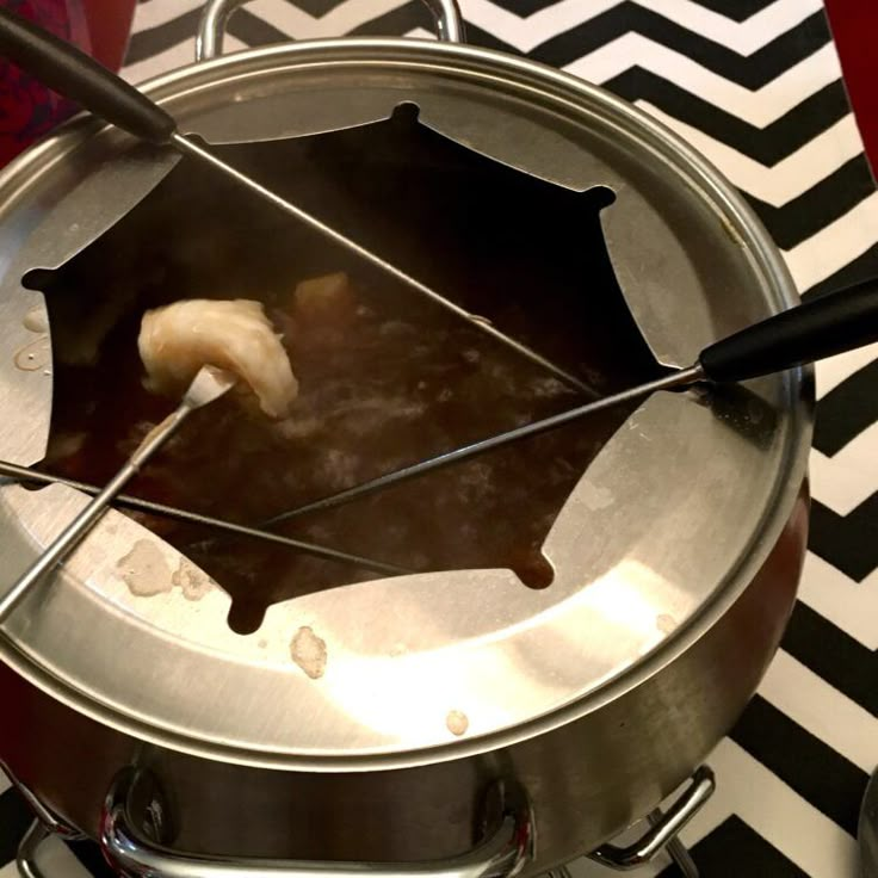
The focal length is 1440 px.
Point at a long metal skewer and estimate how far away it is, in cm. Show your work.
Pixel: (489, 444)
Endpoints: (260, 526), (700, 369)
Size in pixels = sqrt((700 - 260)**2 + (526 - 369)**2) = 467 px
True size ~ 10.7 cm
Distance = focal length * true size / size in pixels = 1440 * 10.7 / 467 = 33.0 cm
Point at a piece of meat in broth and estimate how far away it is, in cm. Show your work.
Pixel: (217, 348)
Endpoints: (141, 328), (291, 370)
Size in pixels = sqrt((291 - 141)**2 + (370 - 328)**2) = 156 px
True size ~ 3.8 cm
Distance = focal length * true size / size in pixels = 1440 * 3.8 / 156 = 35.1 cm
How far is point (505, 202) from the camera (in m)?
0.386
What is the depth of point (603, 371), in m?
0.368
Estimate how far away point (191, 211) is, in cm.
38.8
